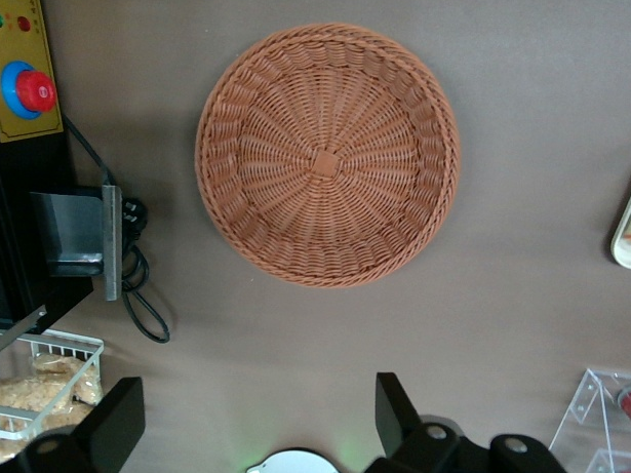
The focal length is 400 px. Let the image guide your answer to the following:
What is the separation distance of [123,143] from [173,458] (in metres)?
0.567

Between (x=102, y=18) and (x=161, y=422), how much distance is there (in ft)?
2.032

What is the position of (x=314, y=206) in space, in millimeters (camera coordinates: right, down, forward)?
(-1, -37, 503)

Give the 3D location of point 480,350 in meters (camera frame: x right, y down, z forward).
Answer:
(0.241, 0.166, 0.577)

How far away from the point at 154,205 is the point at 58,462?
1.561ft

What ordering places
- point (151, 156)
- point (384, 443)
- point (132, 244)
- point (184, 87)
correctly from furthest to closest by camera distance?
point (132, 244)
point (151, 156)
point (184, 87)
point (384, 443)

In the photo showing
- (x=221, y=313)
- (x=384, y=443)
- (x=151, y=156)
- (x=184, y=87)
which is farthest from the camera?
(x=221, y=313)

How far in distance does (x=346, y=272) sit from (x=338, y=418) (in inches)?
11.58

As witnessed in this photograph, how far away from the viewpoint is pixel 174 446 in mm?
707

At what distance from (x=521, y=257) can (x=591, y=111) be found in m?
0.187

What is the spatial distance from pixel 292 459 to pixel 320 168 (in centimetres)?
50.8

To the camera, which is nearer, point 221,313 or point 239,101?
point 239,101

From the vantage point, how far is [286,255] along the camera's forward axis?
514 millimetres

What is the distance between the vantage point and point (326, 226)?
0.512 meters

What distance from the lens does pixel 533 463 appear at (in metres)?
0.095

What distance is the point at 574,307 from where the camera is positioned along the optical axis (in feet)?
1.769

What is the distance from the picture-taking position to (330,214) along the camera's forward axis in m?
0.506

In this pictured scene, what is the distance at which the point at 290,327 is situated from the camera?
59.0cm

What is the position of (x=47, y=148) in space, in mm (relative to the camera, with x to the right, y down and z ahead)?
(-318, -105, 470)

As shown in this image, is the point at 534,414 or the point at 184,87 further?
the point at 534,414

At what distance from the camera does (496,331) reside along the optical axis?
56.3 cm

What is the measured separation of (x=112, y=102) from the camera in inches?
19.21
